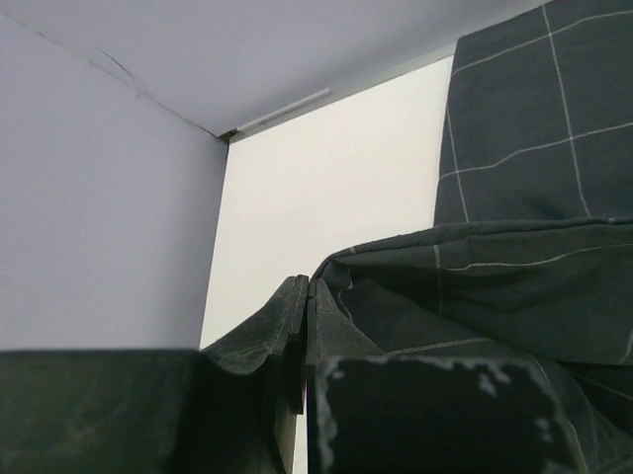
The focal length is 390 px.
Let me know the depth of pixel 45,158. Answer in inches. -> 16.4 inches
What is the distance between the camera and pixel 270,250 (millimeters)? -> 455 millimeters
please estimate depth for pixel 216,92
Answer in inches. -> 20.0 inches
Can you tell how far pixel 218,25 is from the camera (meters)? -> 0.405 meters
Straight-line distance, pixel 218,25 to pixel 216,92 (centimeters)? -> 11.1 centimeters
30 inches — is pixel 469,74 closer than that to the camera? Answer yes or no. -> Yes
